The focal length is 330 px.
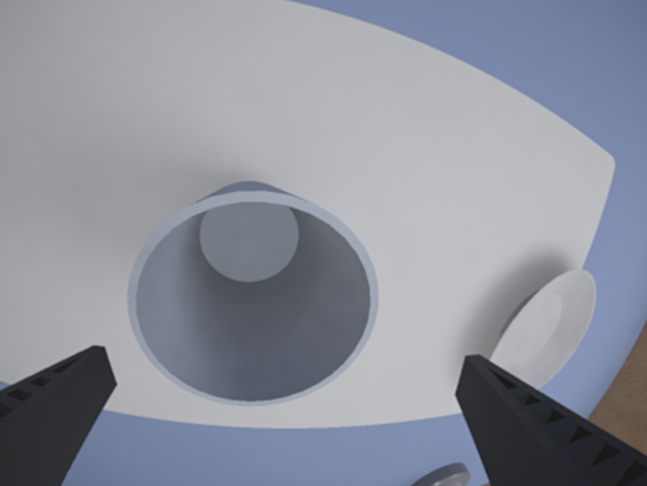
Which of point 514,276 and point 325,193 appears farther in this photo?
point 514,276

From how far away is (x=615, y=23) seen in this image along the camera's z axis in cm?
17.3

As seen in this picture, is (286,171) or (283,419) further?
(283,419)

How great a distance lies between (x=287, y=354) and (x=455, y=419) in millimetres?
261

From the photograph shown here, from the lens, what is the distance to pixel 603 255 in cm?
26.5

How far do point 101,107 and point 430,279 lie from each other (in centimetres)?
22.0

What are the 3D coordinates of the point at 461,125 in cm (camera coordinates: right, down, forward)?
(8.2, -6.9, 17.8)

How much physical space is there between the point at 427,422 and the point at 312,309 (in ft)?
0.738

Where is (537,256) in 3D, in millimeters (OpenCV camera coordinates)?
(176, 11, 234)

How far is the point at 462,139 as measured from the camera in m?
0.182

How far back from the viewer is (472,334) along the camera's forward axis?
0.246m

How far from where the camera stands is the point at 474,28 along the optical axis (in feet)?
0.517

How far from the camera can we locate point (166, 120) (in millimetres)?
143

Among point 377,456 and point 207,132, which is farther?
point 377,456

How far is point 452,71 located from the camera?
0.541 ft

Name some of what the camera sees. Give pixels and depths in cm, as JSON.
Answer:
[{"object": "cup", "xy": [253, 296], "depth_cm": 16.9}, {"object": "plate", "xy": [546, 328], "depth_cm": 27.0}]

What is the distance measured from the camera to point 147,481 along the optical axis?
240 mm

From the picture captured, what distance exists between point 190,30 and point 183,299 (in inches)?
4.99
